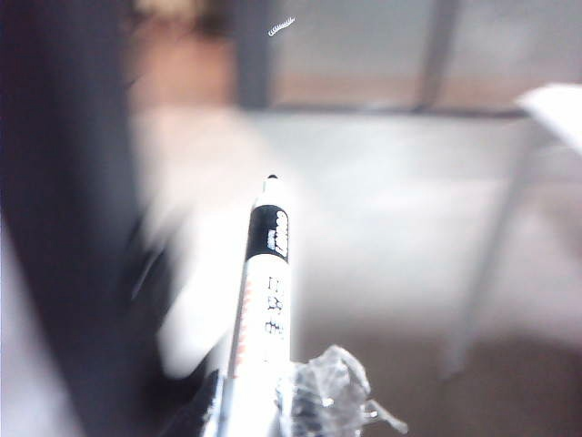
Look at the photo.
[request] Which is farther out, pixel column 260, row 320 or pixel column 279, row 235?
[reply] Pixel column 279, row 235.
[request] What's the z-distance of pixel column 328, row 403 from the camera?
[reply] Roughly 8.5 cm.
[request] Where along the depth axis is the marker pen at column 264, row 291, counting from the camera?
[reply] Roughly 11.6 cm.
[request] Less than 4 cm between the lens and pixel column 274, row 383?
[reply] No.
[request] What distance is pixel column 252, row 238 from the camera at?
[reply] Roughly 13.7 cm.
